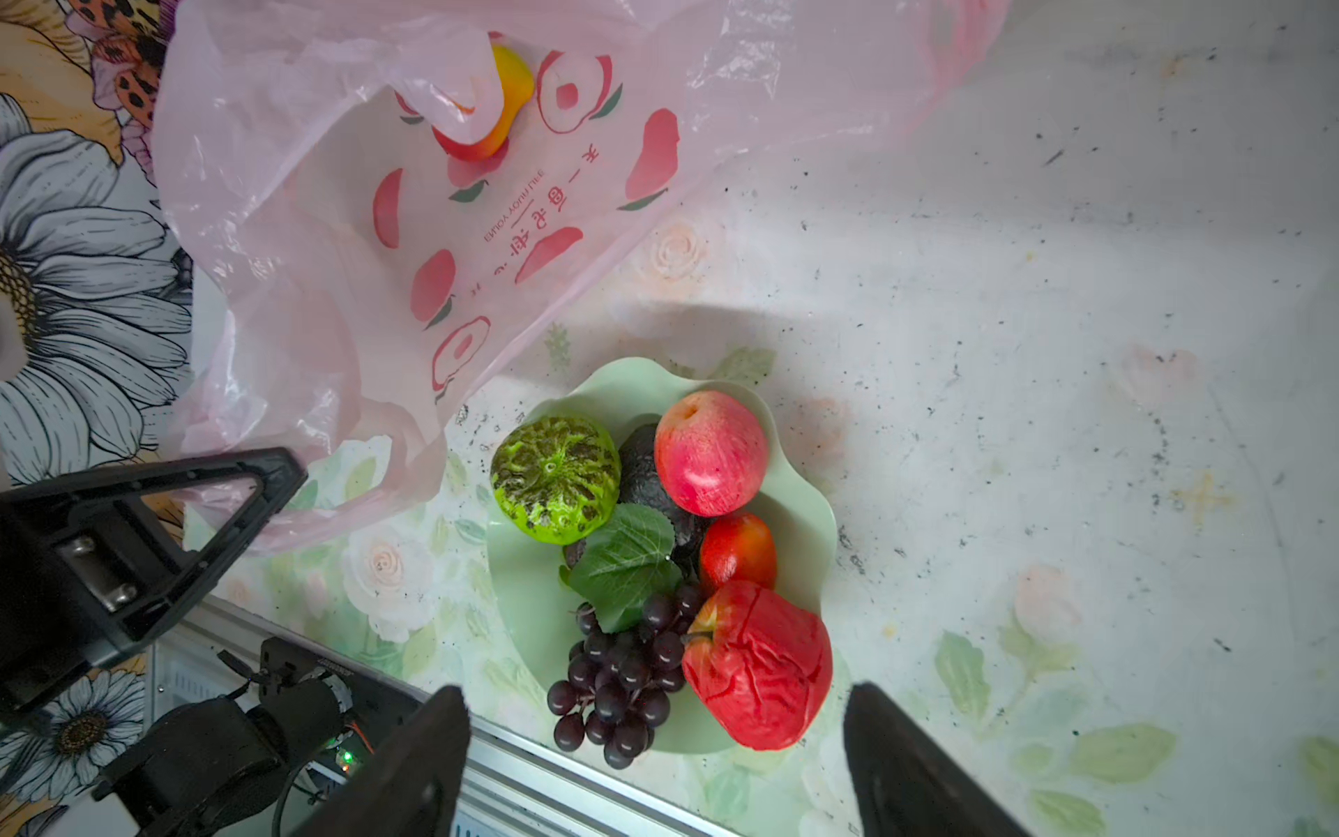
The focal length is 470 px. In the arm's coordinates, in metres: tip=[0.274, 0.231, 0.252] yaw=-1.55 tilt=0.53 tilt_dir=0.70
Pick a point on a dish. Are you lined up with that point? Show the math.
Dish: pixel (804, 508)
Where the gripper would land: (767, 507)
Error right in the image ≈ 0.023 m
Error up in the image ≈ 0.005 m
Image right, in the arm's axes = (cos(yaw), sin(yaw)) = (cos(-1.55), sin(-1.55)) = (0.021, -1.000)
Image up, in the arm's axes = (-sin(yaw), cos(yaw)) = (1.000, 0.021)
Move = error right · image right + error up · image up = 0.023 · (0.021, -1.000) + 0.005 · (1.000, 0.021) = (0.005, -0.023) m
Goal = tip + move = (0.274, 0.231) + (0.005, -0.023) = (0.279, 0.208) m
Distance to move = √(0.005² + (-0.023)²) = 0.024 m
Lined up (within 0.02 m)? 0.024 ≥ 0.02, so no
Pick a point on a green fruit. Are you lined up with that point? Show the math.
Green fruit: pixel (555, 478)
Where the gripper would land: (767, 507)
Error right in the image ≈ -0.106 m
Error up in the image ≈ 0.021 m
Image right, in the arm's axes = (cos(yaw), sin(yaw)) = (cos(-1.55), sin(-1.55)) = (0.021, -1.000)
Image up, in the arm's axes = (-sin(yaw), cos(yaw)) = (1.000, 0.021)
Move = error right · image right + error up · image up = -0.106 · (0.021, -1.000) + 0.021 · (1.000, 0.021) = (0.019, 0.106) m
Goal = tip + move = (0.274, 0.231) + (0.019, 0.106) = (0.293, 0.337) m
Distance to move = √(0.019² + 0.106²) = 0.108 m
Lined up (within 0.02 m)? 0.108 ≥ 0.02, so no
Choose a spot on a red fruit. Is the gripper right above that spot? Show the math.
Red fruit: pixel (761, 667)
Where the gripper would land: (767, 507)
Error right in the image ≈ 0.008 m
Error up in the image ≈ -0.054 m
Image right, in the arm's axes = (cos(yaw), sin(yaw)) = (cos(-1.55), sin(-1.55)) = (0.021, -1.000)
Image up, in the arm's axes = (-sin(yaw), cos(yaw)) = (1.000, 0.021)
Move = error right · image right + error up · image up = 0.008 · (0.021, -1.000) + (-0.054) · (1.000, 0.021) = (-0.054, -0.009) m
Goal = tip + move = (0.274, 0.231) + (-0.054, -0.009) = (0.220, 0.222) m
Distance to move = √((-0.054)² + (-0.009)²) = 0.055 m
Lined up (within 0.02 m)? 0.055 ≥ 0.02, so no
